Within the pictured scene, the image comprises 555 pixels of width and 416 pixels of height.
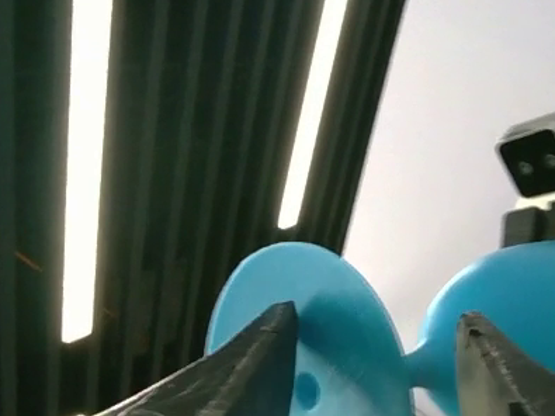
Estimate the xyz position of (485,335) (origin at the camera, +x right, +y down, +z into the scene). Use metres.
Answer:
(0.039, 0.024, 0.109)

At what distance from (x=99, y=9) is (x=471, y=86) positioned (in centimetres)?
123.0

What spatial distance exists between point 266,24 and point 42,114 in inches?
31.31

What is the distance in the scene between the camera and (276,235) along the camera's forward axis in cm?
267.5

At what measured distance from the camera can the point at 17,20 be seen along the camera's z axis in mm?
1629

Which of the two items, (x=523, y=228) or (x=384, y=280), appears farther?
(x=384, y=280)

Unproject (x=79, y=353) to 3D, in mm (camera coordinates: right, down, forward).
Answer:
(-652, 493, 2160)

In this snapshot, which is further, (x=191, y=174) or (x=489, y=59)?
(x=191, y=174)

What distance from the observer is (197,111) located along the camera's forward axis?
2103 mm

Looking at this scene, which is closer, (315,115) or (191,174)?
(191,174)

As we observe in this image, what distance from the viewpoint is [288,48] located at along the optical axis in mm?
2283

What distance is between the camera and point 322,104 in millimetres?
2541

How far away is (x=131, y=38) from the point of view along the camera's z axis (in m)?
1.83

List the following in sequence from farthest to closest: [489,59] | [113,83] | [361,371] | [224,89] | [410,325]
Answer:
[224,89] → [113,83] → [410,325] → [489,59] → [361,371]

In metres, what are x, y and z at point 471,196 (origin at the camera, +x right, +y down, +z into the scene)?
(0.267, -0.017, 0.809)

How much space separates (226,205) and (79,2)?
0.92 m

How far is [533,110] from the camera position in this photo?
2.379 ft

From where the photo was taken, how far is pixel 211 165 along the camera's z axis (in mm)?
2239

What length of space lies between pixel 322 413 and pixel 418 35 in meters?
0.74

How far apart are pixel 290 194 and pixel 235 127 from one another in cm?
48.6

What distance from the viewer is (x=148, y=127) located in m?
1.98

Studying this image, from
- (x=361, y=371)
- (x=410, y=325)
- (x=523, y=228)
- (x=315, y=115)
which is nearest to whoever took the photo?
(x=361, y=371)

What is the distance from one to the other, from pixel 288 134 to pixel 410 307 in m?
1.62
